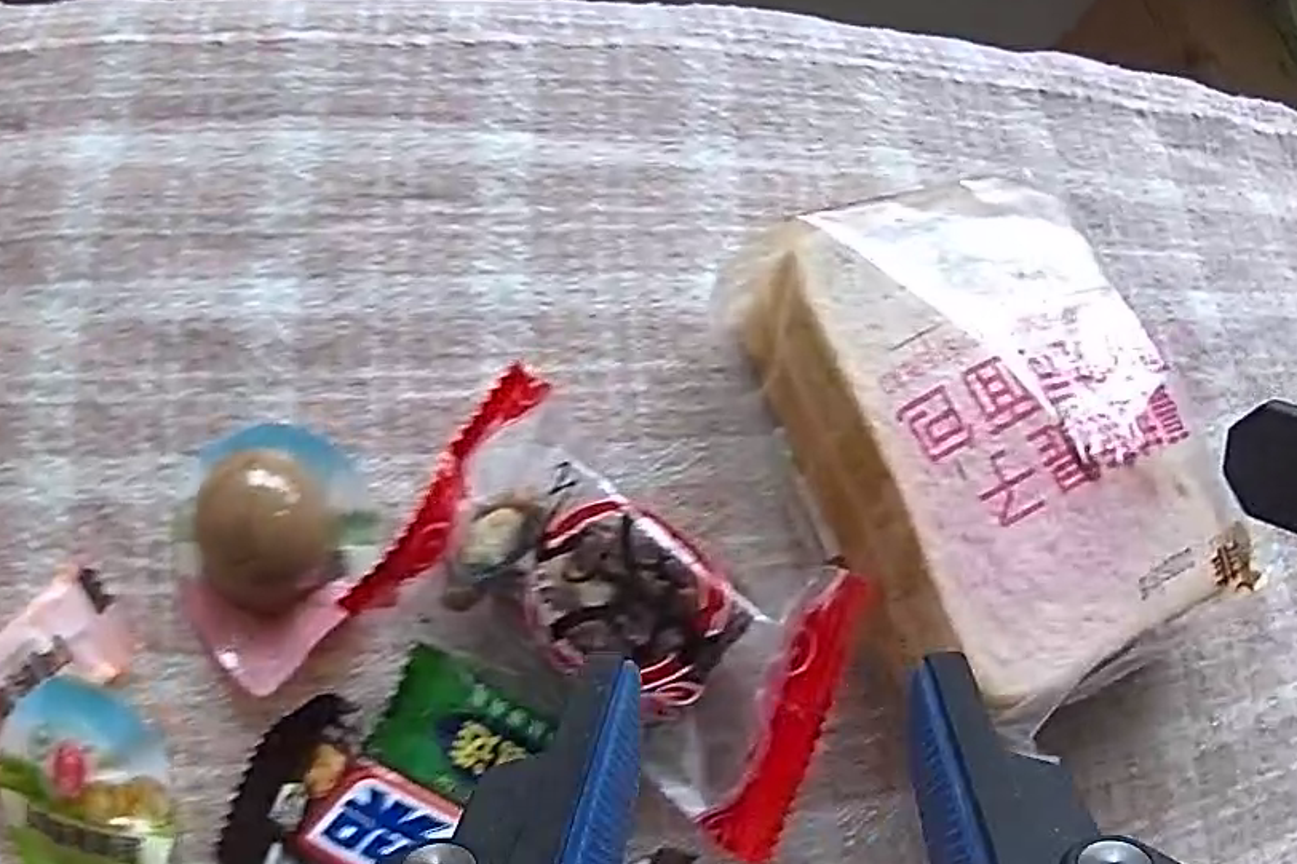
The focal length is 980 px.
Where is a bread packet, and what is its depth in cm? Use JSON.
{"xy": [994, 436], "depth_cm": 17.1}
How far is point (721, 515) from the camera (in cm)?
19.8
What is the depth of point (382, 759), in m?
0.152
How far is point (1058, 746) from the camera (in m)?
0.204
